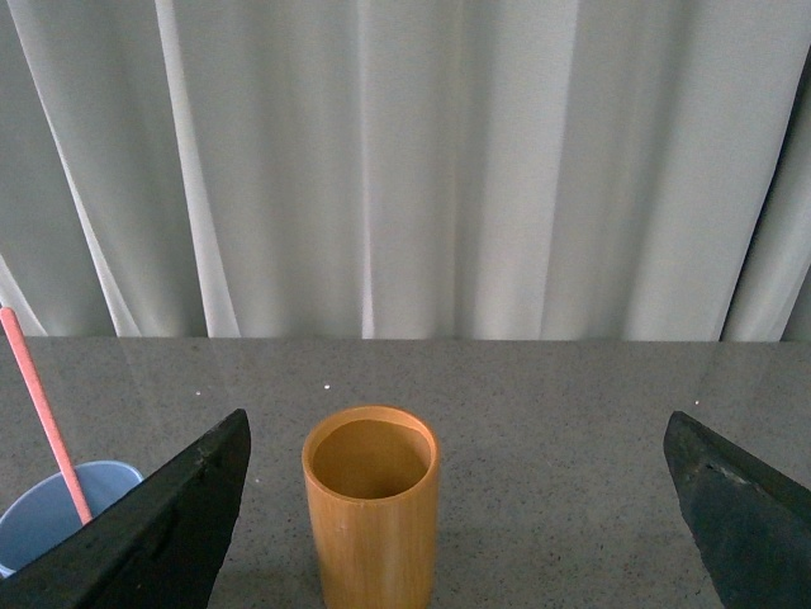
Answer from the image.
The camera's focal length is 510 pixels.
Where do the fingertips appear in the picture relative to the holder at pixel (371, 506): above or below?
Above
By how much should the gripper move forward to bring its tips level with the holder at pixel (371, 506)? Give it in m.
Roughly 0.10m
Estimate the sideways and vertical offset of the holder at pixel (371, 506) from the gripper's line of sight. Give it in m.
Left by 0.03m; down by 0.15m
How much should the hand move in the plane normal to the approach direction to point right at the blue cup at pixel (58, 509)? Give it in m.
Left by 0.23m; down by 0.20m
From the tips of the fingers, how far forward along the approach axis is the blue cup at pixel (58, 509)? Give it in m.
Roughly 0.14m
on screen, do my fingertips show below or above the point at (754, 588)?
Above
